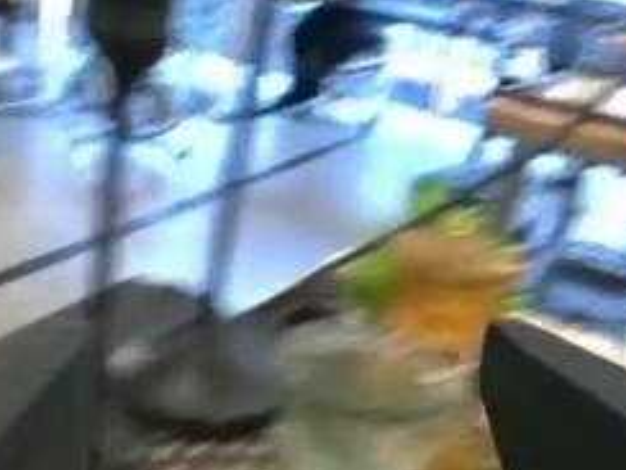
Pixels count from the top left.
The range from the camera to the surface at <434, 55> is 12 ft.
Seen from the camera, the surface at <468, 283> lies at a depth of 1 ft.
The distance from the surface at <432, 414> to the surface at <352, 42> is 12 ft.
